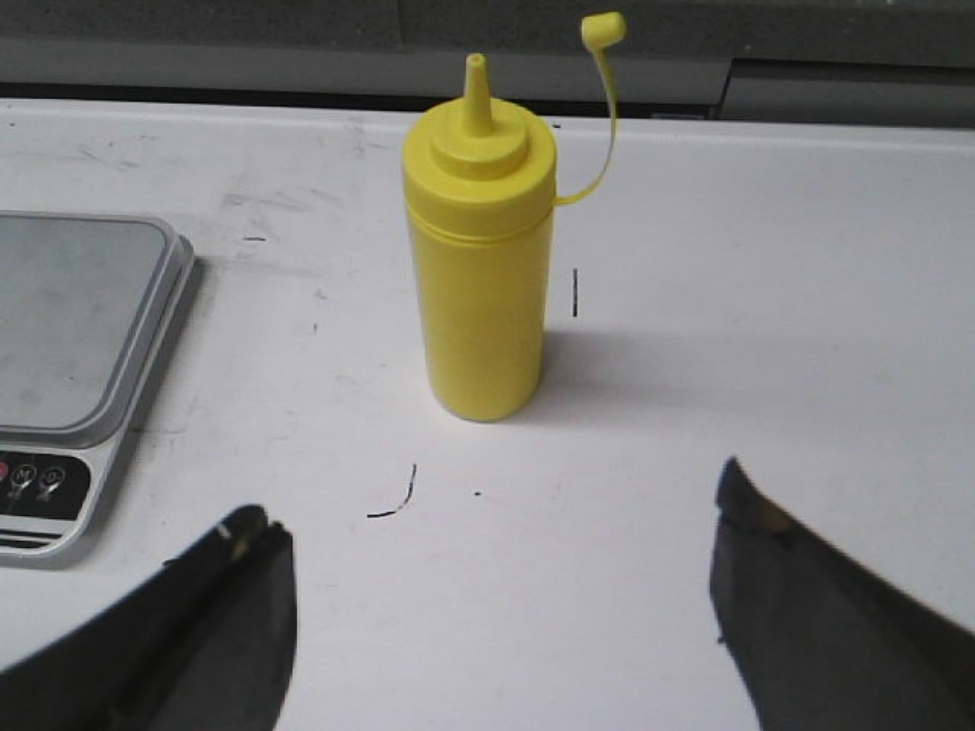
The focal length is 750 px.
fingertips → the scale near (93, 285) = 37.3cm
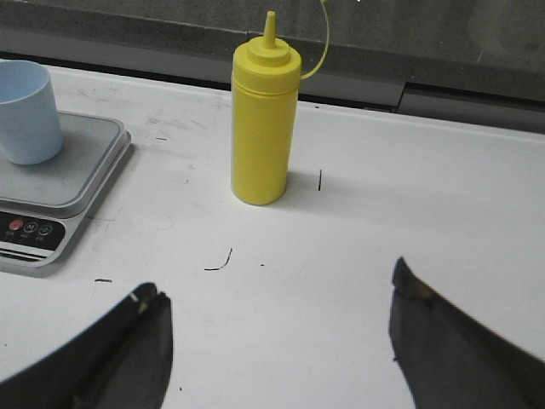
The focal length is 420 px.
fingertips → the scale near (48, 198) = 36.7cm
